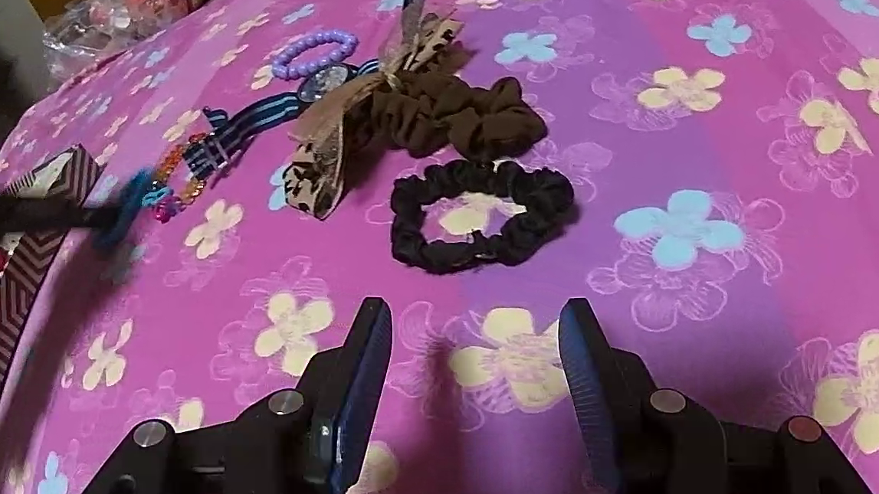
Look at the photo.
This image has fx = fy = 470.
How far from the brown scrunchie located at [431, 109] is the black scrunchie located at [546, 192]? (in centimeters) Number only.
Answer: 7.0
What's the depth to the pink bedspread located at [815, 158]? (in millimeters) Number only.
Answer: 157
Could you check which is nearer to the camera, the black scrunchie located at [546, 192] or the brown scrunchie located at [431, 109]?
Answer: black scrunchie
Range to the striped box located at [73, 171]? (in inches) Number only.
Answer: 12.4
